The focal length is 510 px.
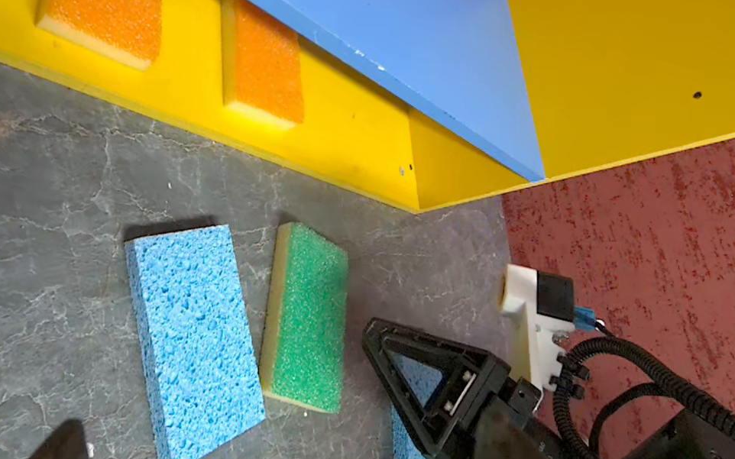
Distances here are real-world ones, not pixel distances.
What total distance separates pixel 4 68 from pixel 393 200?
0.376 metres

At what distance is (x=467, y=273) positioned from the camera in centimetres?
68.5

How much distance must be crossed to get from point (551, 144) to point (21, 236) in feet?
1.491

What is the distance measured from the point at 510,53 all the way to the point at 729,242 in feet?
1.372

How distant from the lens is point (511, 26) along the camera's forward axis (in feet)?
1.797

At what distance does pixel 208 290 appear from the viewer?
32.3 centimetres

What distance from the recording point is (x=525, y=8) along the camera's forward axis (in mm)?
550

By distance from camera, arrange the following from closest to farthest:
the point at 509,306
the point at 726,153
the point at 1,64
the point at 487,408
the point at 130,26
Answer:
the point at 1,64 < the point at 130,26 < the point at 487,408 < the point at 509,306 < the point at 726,153

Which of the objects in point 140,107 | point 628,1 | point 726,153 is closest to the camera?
point 140,107

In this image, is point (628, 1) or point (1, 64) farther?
point (628, 1)

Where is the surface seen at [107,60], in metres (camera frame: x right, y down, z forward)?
(-0.159, -0.096, 0.285)

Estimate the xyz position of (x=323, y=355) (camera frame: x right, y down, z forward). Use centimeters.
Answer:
(-3.6, 8.6, 40.3)

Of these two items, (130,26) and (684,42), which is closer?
(130,26)

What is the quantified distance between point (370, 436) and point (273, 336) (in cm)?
14.4

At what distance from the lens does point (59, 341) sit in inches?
10.03

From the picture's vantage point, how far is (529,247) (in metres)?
0.879

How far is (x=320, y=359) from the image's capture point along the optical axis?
1.305 feet

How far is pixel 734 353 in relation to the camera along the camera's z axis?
731mm

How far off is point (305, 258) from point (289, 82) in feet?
0.430

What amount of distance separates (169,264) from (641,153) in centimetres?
40.0

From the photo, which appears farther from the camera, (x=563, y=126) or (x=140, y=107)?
(x=563, y=126)

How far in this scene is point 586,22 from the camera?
514 mm

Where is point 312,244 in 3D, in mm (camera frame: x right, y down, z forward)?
(-46, 9, 415)
